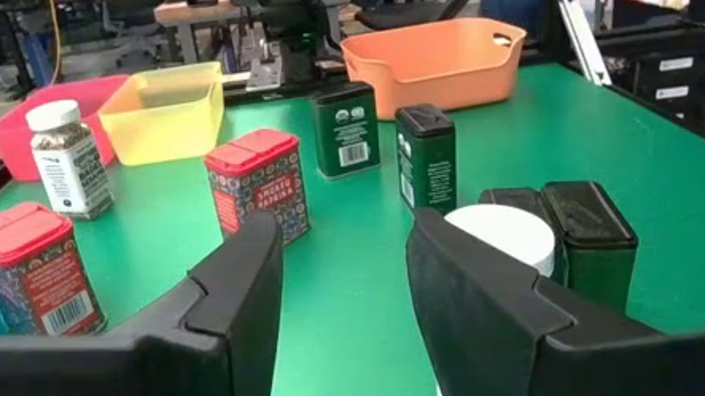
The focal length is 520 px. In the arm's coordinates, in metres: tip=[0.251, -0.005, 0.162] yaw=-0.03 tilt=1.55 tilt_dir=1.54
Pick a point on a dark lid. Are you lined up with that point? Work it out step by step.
Dark lid: pixel (422, 118)
Spot straight below the gripper: below the image
Gap right in the image ~ 0.090 m
Gap up in the image ~ 0.340 m
Image right, in the arm's axes = (cos(yaw), sin(yaw)) = (cos(-0.03), sin(-0.03)) = (1.000, -0.030)
Image up, in the arm's axes = (-sin(yaw), cos(yaw)) = (0.030, 1.000)
Move = gap right * image right + gap up * image up = 0.090 * (1.000, -0.030) + 0.340 * (0.030, 1.000) = (0.100, 0.337) m
Goal = tip + move = (0.251, -0.005) + (0.100, 0.337) = (0.351, 0.332) m
Distance to move = sqrt(0.100**2 + 0.337**2) = 0.352 m
Lined up (within 0.02 m)? 0.352 >= 0.02, so no
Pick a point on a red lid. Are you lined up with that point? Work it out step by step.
Red lid: pixel (23, 229)
Spot straight below the gripper: below the image
Gap right in the image ~ -0.215 m
Gap up in the image ~ 0.217 m
Image right, in the arm's axes = (cos(yaw), sin(yaw)) = (cos(-0.03), sin(-0.03)) = (1.000, -0.030)
Image up, in the arm's axes = (-sin(yaw), cos(yaw)) = (0.030, 1.000)
Move = gap right * image right + gap up * image up = -0.215 * (1.000, -0.030) + 0.217 * (0.030, 1.000) = (-0.208, 0.223) m
Goal = tip + move = (0.251, -0.005) + (-0.208, 0.223) = (0.043, 0.218) m
Distance to move = sqrt((-0.208)**2 + 0.223**2) = 0.305 m
Lined up (within 0.02 m)? 0.305 >= 0.02, so no
